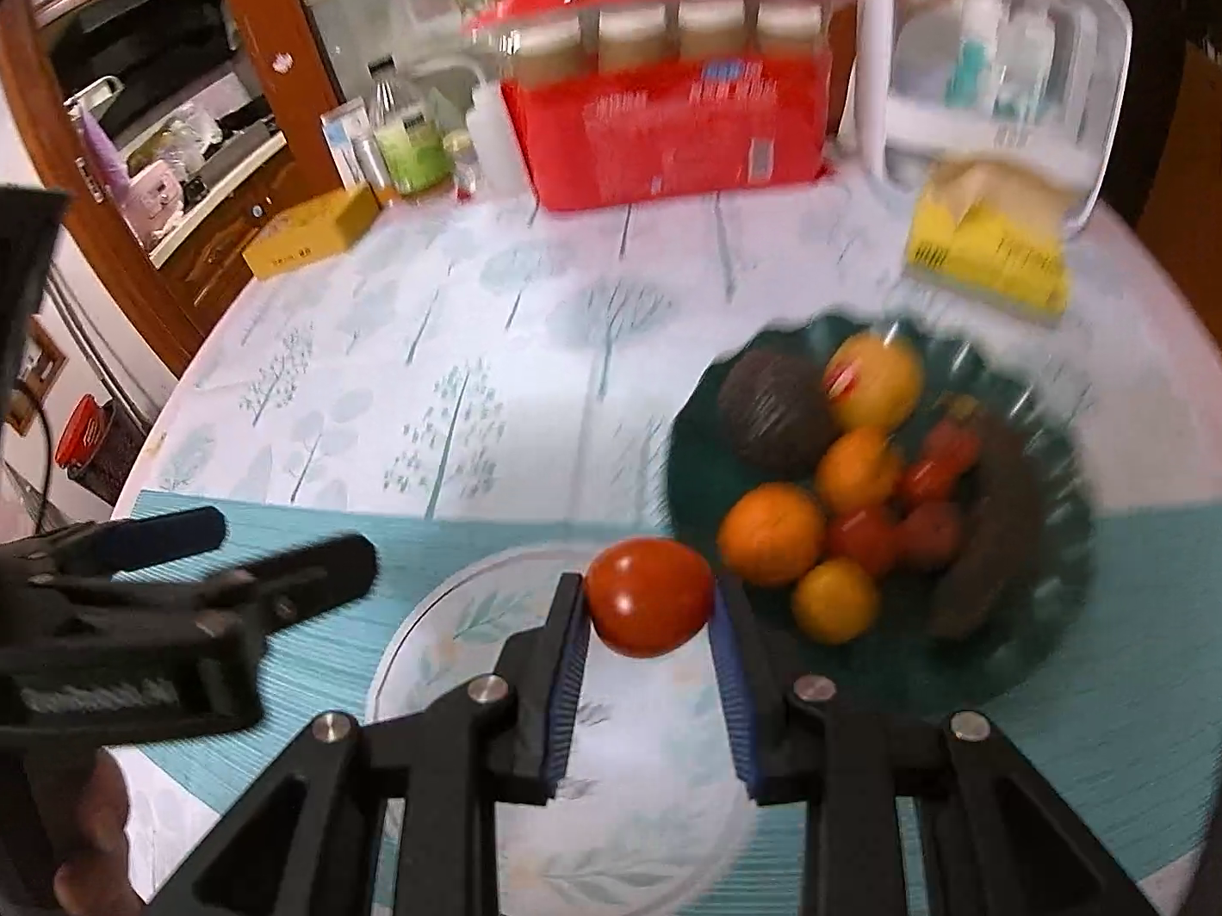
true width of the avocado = 2.4 inches
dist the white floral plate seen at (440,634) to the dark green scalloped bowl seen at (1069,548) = 12.7 inches
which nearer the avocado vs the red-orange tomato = The red-orange tomato
